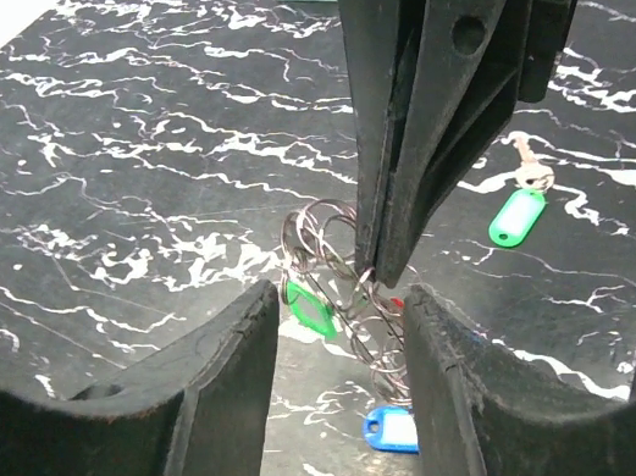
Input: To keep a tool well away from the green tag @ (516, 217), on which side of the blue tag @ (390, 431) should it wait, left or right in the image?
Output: left
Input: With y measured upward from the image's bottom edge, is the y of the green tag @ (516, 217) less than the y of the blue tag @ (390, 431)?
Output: no
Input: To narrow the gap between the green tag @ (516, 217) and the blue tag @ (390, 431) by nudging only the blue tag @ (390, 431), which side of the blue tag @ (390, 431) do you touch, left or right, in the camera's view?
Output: left
